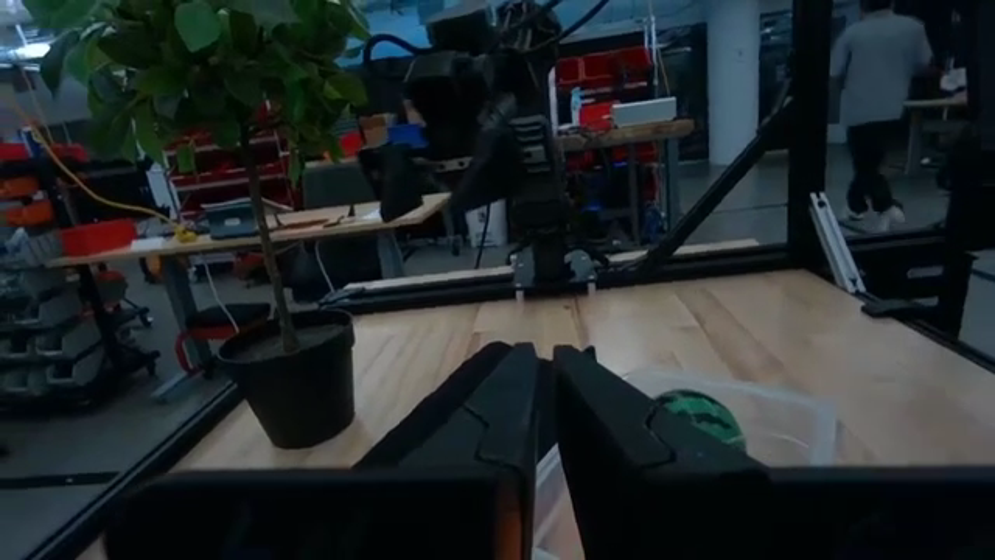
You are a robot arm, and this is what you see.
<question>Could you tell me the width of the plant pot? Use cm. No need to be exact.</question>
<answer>10</answer>
